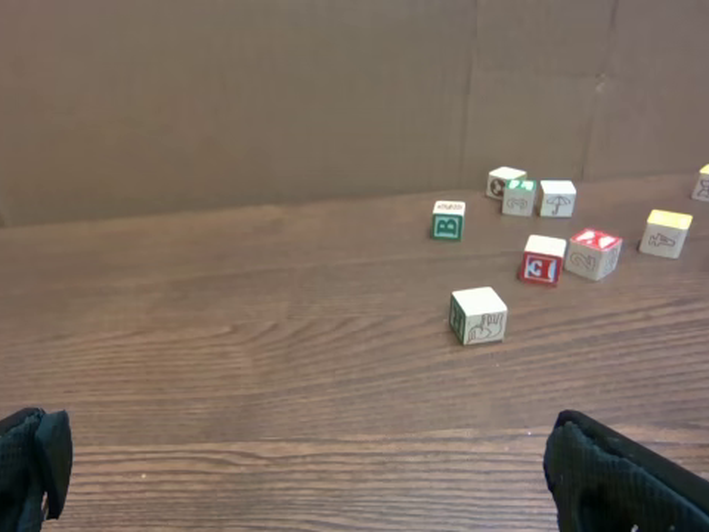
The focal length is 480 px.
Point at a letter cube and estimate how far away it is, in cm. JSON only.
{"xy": [542, 263], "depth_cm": 39.9}
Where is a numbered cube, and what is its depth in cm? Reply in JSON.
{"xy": [594, 246], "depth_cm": 39.5}
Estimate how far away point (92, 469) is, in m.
0.293
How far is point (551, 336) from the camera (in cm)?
35.2
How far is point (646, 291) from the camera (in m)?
0.384
